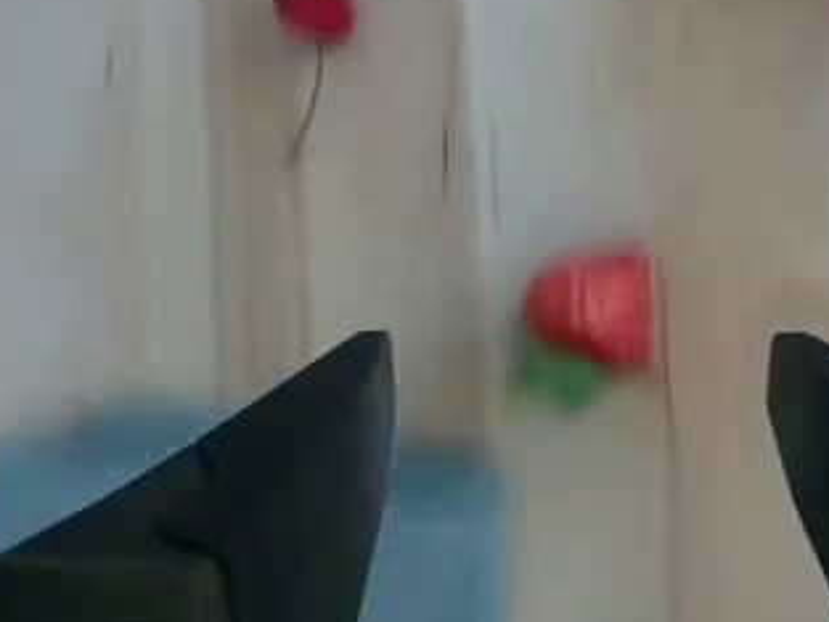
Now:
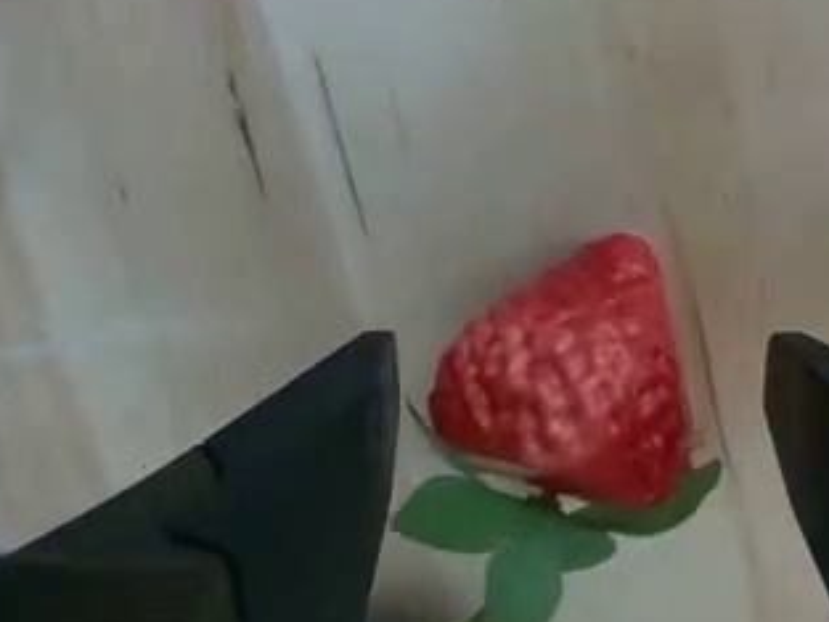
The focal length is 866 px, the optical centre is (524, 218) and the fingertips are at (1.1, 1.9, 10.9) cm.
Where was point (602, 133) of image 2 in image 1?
[628, 194]
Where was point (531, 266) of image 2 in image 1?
[578, 254]
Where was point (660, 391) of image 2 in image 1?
[639, 322]
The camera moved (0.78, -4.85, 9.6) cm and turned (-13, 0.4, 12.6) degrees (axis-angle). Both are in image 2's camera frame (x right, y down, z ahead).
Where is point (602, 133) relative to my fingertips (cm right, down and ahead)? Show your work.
Same point in image 1: (628, 194)
Lens distortion: small
With the camera's turn undone = (628, 194) rotated by (13, -0.4, -12.6) degrees = (595, -28)
Shift in y = -28 − 133 = -161 px
Pixels from centre = -28 − 218 = -246 px
Depth = (focal length × move down − pixels from centre × move ahead) ÷ shift = (866 × (-4.85) − (-246) × 9.6) ÷ (-161) = (-4200.1 − (-2361.6)) ÷ (-161) = -1838.5 ÷ (-161) = 11.4 cm
Right of the camera = (x − centre x) × depth ÷ focal length = (602 − 524) × 11.4 ÷ 866 = 1.0 cm
Down from the camera = (y − centre y) × depth ÷ focal length = (133 − 218) × 11.4 ÷ 866 = -1.1 cm
From the fingertips = (right, down, depth) − fingertips = (1.0, -1.1, 11.4) − (1.1, 1.9, 10.9) = (-0.1, -3.0, 0.5) cm
Is that point where the fingertips would close? no
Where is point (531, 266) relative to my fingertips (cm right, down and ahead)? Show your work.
Same point in image 1: (578, 254)
Lens distortion: small
With the camera's turn undone = (578, 254) rotated by (13, -0.4, -12.6) degrees = (558, 45)
Shift in y = 45 − 266 = -221 px
Pixels from centre = 45 − 218 = -173 px
Depth = (focal length × move down − pixels from centre × move ahead) ÷ shift = (866 × (-4.85) − (-173) × 9.6) ÷ (-221) = (-4200.1 − (-1660.8)) ÷ (-221) = -2539.3 ÷ (-221) = 11.5 cm
Right of the camera = (x − centre x) × depth ÷ focal length = (531 − 524) × 11.5 ÷ 866 = 0.1 cm
Down from the camera = (y − centre y) × depth ÷ focal length = (266 − 218) × 11.5 ÷ 866 = 0.6 cm
From the fingertips = (right, down, depth) − fingertips = (0.1, 0.6, 11.5) − (1.1, 1.9, 10.9) = (-1.0, -1.3, 0.6) cm
Is that point where the fingertips would close? maybe
